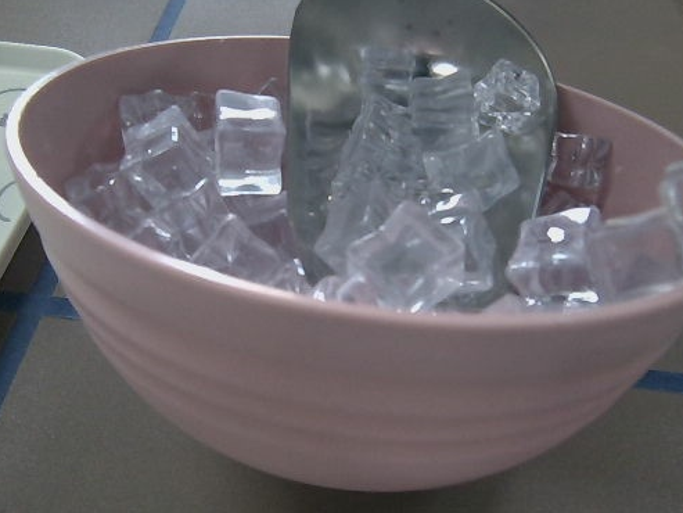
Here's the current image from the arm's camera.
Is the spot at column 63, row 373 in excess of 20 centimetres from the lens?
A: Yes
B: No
A
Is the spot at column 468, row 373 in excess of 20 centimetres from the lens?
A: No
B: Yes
A
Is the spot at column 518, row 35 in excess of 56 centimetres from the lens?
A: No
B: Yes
A
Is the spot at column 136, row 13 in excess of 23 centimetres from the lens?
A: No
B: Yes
B
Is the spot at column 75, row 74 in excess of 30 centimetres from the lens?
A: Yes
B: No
B
